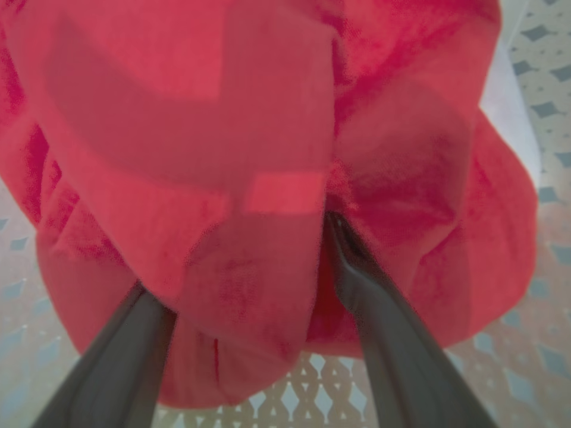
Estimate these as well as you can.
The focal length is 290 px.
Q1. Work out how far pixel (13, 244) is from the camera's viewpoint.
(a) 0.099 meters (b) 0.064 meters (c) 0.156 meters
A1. (a)

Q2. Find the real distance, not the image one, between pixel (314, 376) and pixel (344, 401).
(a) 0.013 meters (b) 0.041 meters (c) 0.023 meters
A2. (a)

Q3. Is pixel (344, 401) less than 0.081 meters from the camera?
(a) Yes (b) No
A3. (b)

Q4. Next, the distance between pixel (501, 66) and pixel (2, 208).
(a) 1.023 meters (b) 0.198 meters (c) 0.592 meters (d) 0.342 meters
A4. (b)

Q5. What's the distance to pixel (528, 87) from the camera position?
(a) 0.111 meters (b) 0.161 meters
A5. (a)

